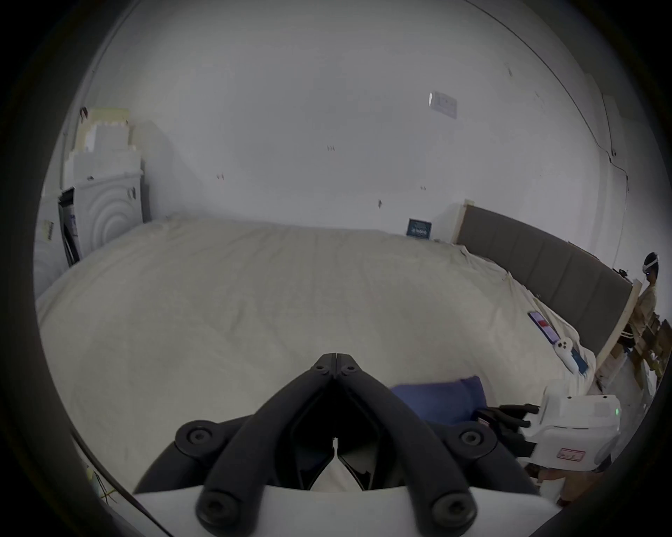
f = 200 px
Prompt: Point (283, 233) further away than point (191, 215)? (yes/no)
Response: No

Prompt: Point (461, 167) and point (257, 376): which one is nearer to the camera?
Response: Point (257, 376)

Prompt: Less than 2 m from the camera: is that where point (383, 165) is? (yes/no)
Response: Yes

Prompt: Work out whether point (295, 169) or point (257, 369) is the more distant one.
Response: Point (295, 169)

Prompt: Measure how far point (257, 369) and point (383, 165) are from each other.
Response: 1.164 m

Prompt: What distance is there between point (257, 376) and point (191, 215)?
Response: 1.237 m

